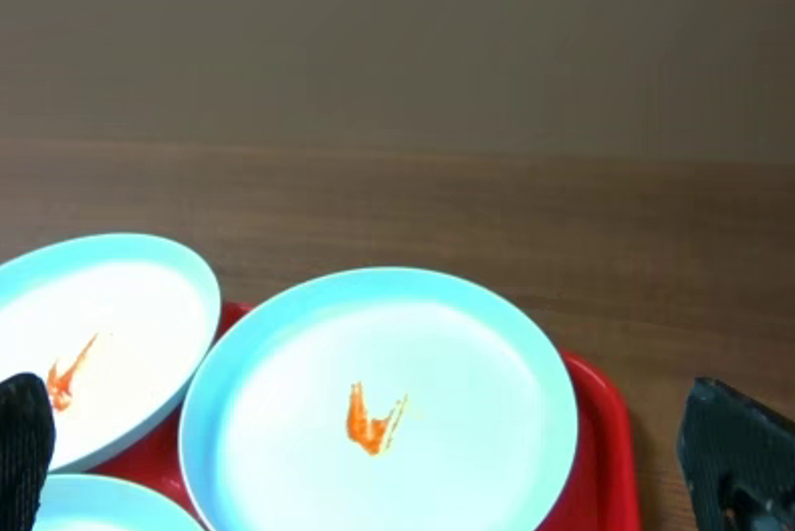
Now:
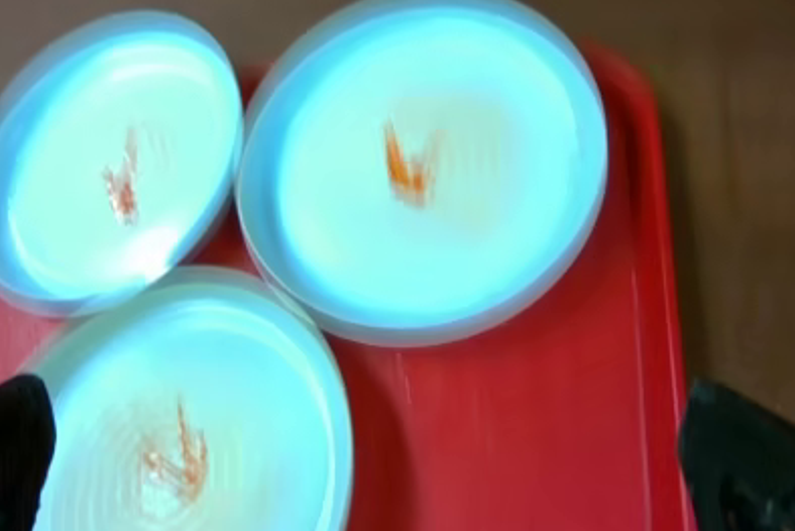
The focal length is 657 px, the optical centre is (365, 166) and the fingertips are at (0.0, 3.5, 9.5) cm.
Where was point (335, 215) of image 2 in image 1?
[280, 455]
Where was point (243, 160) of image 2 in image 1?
[199, 382]
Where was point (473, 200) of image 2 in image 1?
[430, 469]
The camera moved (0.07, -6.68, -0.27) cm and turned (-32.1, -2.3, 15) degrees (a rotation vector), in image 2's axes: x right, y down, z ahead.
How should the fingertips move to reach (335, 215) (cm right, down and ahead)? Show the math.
Same point in image 1: (280, 455)
Lens distortion: small
Without the rotation = (280, 455) rotated by (32.1, 2.3, -15) degrees = (337, 81)
Disparity in y = 81 - 215 = -134 px
Pixels from centre = 81 - 166 = -85 px
Depth = (focal length · move down - pixels from centre · move ahead) / disparity = (657 · (-6.68) - (-85) · (-0.27)) / (-134) = (-4388.76 - 22.95) / (-134) = -4411.71 / (-134) = 32.9 cm
Right of the camera = (x - centre x) · depth / focal length = (335 - 365) · 32.9 / 657 = -1.5 cm
Down from the camera = (y - centre y) · depth / focal length = (215 - 166) · 32.9 / 657 = 2.5 cm
Offset = (right, down, depth) - fingertips = (-1.5, 2.5, 32.9) - (0.0, 3.5, 9.5) = (-1.5, -1.0, 23.4) cm
If I closed now, would that point be between the fingertips? no
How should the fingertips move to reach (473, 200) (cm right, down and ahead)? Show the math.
Same point in image 1: (430, 469)
Lens distortion: small
Without the rotation = (430, 469) rotated by (32.1, 2.3, -15) degrees = (475, 58)
Disparity in y = 58 - 200 = -142 px
Pixels from centre = 58 - 166 = -108 px
Depth = (focal length · move down - pixels from centre · move ahead) / disparity = (657 · (-6.68) - (-108) · (-0.27)) / (-142) = (-4388.76 - 29.16) / (-142) = -4417.92 / (-142) = 31.1 cm
Right of the camera = (x - centre x) · depth / focal length = (473 - 365) · 31.1 / 657 = 5.1 cm
Down from the camera = (y - centre y) · depth / focal length = (200 - 166) · 31.1 / 657 = 1.6 cm
Offset = (right, down, depth) - fingertips = (5.1, 1.6, 31.1) - (0.0, 3.5, 9.5) = (5.1, -1.9, 21.6) cm
If I closed now, would that point be between the fingertips? no
